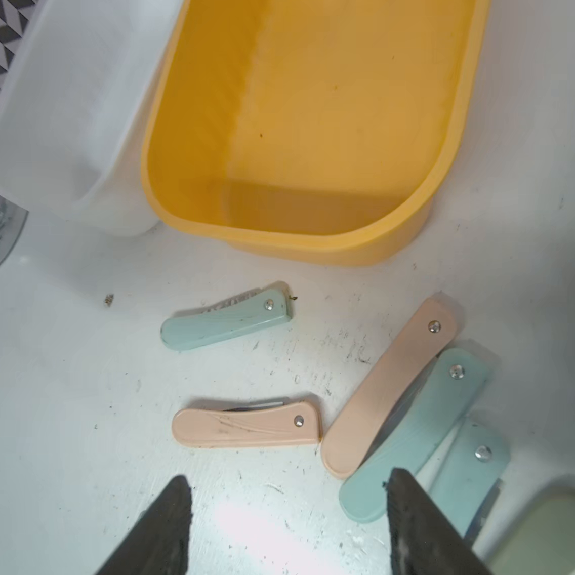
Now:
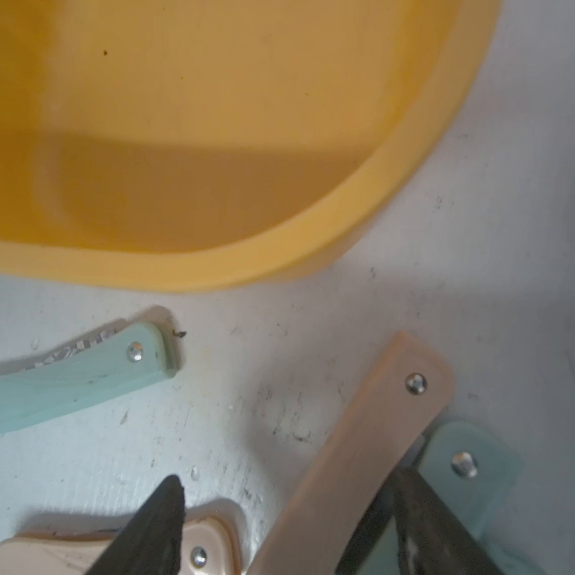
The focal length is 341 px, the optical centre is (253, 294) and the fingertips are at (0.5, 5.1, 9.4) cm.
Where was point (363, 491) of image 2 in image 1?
[398, 387]
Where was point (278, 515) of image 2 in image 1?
[346, 403]
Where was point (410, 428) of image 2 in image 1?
[429, 352]
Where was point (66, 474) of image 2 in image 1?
[217, 377]
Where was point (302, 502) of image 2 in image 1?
[361, 394]
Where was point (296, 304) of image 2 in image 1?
[366, 283]
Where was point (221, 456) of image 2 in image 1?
[314, 370]
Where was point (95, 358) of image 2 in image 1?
[245, 306]
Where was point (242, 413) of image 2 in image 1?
[328, 345]
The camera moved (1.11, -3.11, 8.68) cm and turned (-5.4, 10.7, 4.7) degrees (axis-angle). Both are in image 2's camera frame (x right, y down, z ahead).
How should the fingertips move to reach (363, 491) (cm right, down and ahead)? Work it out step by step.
In image 1: (398, 387)
Lens distortion: small
Corrected for the turn = (398, 387) rotated by (5.4, -10.7, -4.7) degrees = (331, 340)
Shift in y = 340 - 491 = -151 px
Pixels from centre = 340 - 294 = 46 px
Depth = (focal length * move down - pixels from centre * move ahead) / shift = (341 * (-3.11) - 46 * 8.68) / (-151) = (-1060.51 - 399.28) / (-151) = -1459.79 / (-151) = 9.7 cm
Right of the camera ≈ 3.1 cm
Down from the camera ≈ 5.2 cm
Offset = (right, down, depth) - fingertips = (3.1, 5.2, 9.7) - (0.5, 5.1, 9.4) = (2.6, 0.1, 0.3) cm
Would the fingertips close on that exact spot? maybe
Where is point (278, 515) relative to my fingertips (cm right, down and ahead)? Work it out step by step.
In image 1: (346, 403)
Lens distortion: small
Corrected for the turn = (346, 403) rotated by (5.4, -10.7, -4.7) degrees = (286, 361)
Shift in y = 361 - 515 = -154 px
Pixels from centre = 361 - 294 = 67 px
Depth = (focal length * move down - pixels from centre * move ahead) / shift = (341 * (-3.11) - 67 * 8.68) / (-154) = (-1060.51 - 581.56) / (-154) = -1642.07 / (-154) = 10.7 cm
Right of the camera ≈ 0.8 cm
Down from the camera ≈ 6.5 cm
Offset = (right, down, depth) - fingertips = (0.8, 6.5, 10.7) - (0.5, 5.1, 9.4) = (0.3, 1.4, 1.3) cm
Would the fingertips close on that exact spot? maybe
